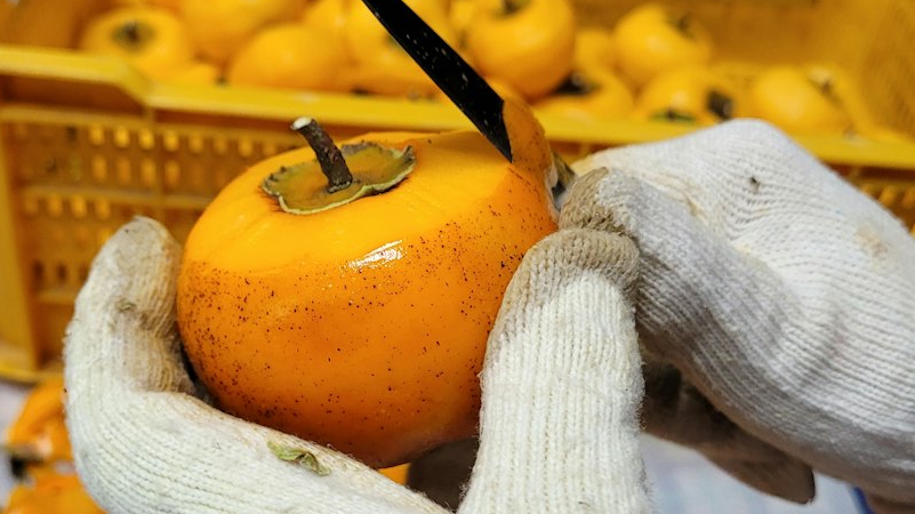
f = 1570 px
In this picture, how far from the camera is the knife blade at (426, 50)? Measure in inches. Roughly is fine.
around 12 in
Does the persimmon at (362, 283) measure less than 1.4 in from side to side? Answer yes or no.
no
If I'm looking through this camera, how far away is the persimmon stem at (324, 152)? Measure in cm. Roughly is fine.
around 33 cm
